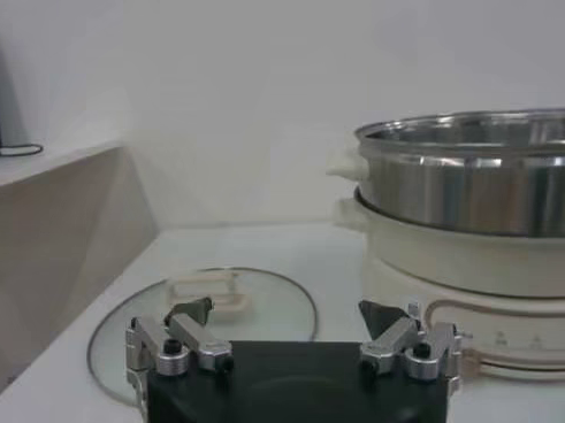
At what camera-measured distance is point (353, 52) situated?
705mm

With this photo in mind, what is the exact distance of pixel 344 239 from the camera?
700 mm

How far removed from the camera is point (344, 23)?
0.693 m

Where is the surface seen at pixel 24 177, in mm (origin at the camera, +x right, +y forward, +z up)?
(-357, 509, 47)

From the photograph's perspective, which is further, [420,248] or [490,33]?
[490,33]

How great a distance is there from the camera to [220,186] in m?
0.802

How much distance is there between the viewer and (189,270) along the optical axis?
0.644 metres

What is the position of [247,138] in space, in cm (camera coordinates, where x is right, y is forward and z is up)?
(-7.1, 76.8, 14.8)

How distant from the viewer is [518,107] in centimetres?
69.7

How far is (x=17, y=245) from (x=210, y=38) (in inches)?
26.47

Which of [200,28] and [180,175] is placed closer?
[200,28]

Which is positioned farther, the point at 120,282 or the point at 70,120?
the point at 70,120

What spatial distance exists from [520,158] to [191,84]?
62.0 centimetres

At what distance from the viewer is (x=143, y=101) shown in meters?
0.761

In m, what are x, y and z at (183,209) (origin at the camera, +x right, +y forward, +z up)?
(-0.218, 0.825, 0.004)

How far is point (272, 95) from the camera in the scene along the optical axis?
74.0 cm

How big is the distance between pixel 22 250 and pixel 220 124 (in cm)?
58.7

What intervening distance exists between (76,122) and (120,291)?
40.2cm

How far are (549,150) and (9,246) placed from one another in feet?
3.489

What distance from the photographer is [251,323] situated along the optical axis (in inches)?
19.29

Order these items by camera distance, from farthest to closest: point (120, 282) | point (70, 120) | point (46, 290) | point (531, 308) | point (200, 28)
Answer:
point (46, 290) → point (70, 120) → point (200, 28) → point (120, 282) → point (531, 308)

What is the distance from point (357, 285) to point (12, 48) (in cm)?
81.4

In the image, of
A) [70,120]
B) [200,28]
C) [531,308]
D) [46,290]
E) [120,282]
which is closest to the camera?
[531,308]
